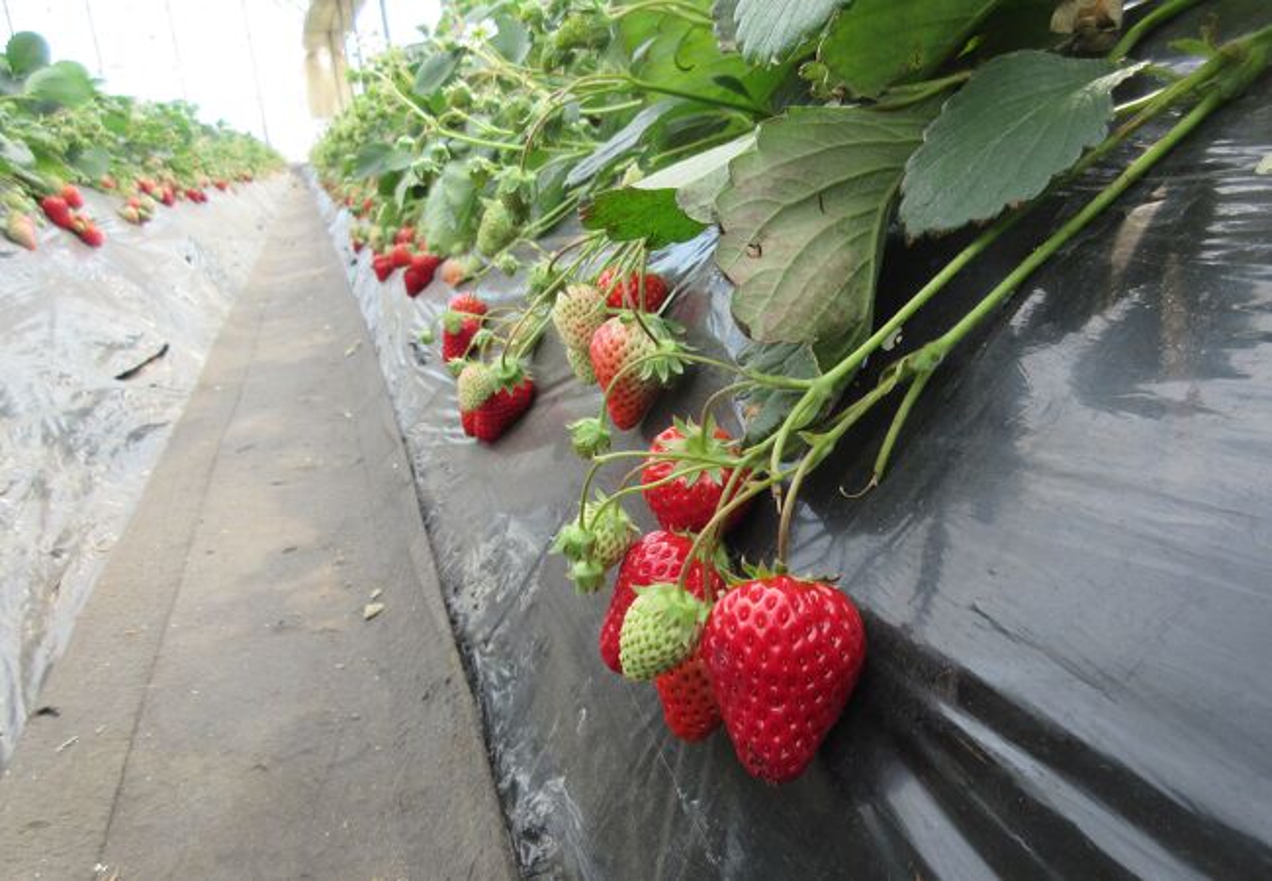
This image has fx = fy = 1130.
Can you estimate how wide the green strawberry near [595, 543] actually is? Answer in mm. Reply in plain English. The width of the green strawberry near [595, 543] is 19 millimetres.
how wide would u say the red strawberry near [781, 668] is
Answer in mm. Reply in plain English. For the red strawberry near [781, 668], the width is 37 millimetres.
